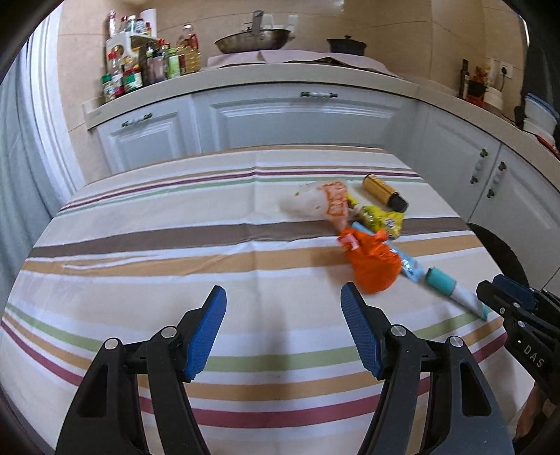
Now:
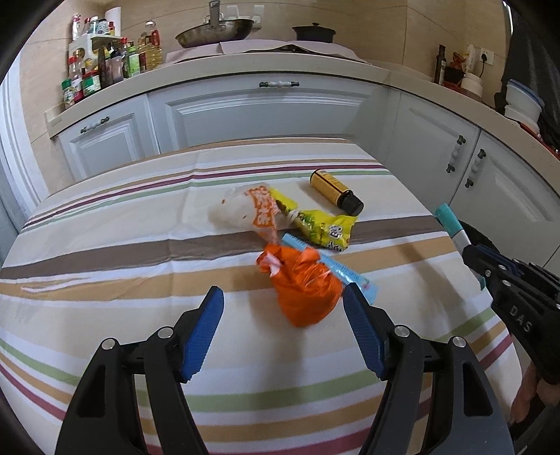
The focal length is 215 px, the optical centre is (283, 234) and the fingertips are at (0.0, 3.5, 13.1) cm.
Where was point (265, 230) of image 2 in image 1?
[337, 218]
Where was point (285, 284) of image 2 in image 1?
[362, 257]
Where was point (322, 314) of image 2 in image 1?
[387, 284]
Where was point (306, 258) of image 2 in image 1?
[380, 237]
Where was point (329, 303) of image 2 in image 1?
[393, 276]
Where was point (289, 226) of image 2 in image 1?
[352, 218]
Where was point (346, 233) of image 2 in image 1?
[398, 225]
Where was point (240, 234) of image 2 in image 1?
[312, 222]
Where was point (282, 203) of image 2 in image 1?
[348, 198]
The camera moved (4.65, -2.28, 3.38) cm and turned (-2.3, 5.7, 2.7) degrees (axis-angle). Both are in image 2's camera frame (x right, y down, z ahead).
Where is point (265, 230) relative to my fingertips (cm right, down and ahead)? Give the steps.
In image 1: (337, 218)
Lens distortion: small
With the camera's turn undone = (337, 218) rotated by (2.3, -5.7, -2.7) degrees = (314, 208)
Parallax in x = 314 - 265 = 49 px
Pixels from centre = 314 - 283 = 31 px
Depth = (focal length * move right - pixels from centre * move ahead) / parallax = (215 * 4.65 - 31 * 3.38) / 49 = (999.75 - 104.78) / 49 = 894.97 / 49 = 18.3 cm
Right of the camera = (x - centre x) * depth / focal length = (265 - 283) * 18.3 / 215 = -1.5 cm
Down from the camera = (y - centre y) * depth / focal length = (230 - 234) * 18.3 / 215 = -0.3 cm
Offset = (right, down, depth) - fingertips = (-1.5, -0.3, 18.3) - (0.0, 3.5, 13.1) = (-1.5, -3.8, 5.2) cm
Between the fingers? no
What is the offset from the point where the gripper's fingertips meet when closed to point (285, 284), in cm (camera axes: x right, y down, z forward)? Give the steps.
In image 1: (362, 257)
Lens distortion: too large to triangulate
Estimated depth: about 12.9 cm
Right of the camera = (x - centre x) * depth / focal length = (285 - 283) * 12.9 / 215 = 0.1 cm
Down from the camera = (y - centre y) * depth / focal length = (284 - 234) * 12.9 / 215 = 3.0 cm
Offset = (right, down, depth) - fingertips = (0.1, 3.0, 12.9) - (0.0, 3.5, 13.1) = (0.1, -0.5, -0.2) cm
Between the fingers? yes
